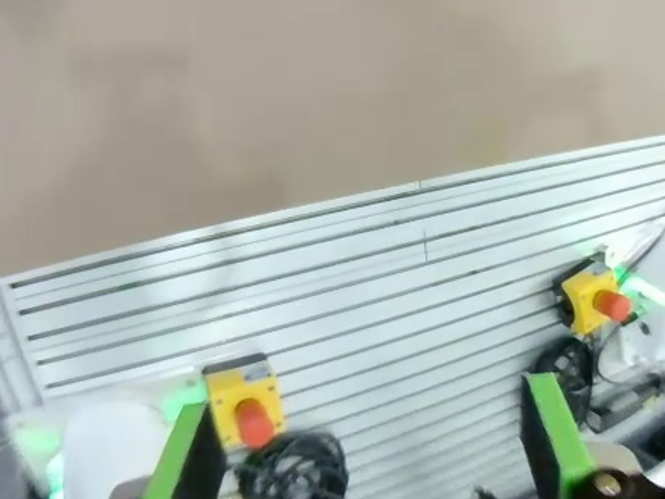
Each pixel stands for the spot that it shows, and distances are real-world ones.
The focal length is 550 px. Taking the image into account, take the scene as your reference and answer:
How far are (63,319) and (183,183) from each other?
0.821ft

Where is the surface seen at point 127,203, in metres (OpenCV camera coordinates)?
(-0.156, -0.034, 0.401)

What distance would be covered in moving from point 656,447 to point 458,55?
238.8 cm

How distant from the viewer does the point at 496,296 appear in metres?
0.719

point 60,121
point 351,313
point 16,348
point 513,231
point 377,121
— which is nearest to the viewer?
point 60,121

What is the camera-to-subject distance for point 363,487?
2.422 ft

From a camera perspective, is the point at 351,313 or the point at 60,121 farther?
the point at 351,313

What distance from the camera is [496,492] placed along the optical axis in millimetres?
839

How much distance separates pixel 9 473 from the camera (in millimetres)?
1297

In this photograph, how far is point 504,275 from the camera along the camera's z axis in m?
0.712

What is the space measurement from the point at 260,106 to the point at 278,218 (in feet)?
0.635

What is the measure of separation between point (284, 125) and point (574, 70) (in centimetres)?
29.9

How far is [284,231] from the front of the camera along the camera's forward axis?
59.7 centimetres

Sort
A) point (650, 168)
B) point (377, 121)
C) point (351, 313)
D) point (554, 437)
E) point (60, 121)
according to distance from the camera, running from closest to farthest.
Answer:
point (554, 437) → point (60, 121) → point (377, 121) → point (351, 313) → point (650, 168)

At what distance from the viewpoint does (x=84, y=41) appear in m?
0.355

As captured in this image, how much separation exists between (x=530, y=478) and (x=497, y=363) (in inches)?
10.35

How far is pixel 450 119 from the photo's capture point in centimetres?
46.9

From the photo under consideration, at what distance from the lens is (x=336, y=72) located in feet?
1.392

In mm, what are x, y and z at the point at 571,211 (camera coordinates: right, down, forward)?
(331, -53, 721)

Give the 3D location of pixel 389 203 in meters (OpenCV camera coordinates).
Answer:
(0.065, -0.052, 0.627)

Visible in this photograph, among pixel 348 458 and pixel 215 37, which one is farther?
pixel 348 458

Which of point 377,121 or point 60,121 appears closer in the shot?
point 60,121

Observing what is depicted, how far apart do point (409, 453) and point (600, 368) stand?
0.343 meters
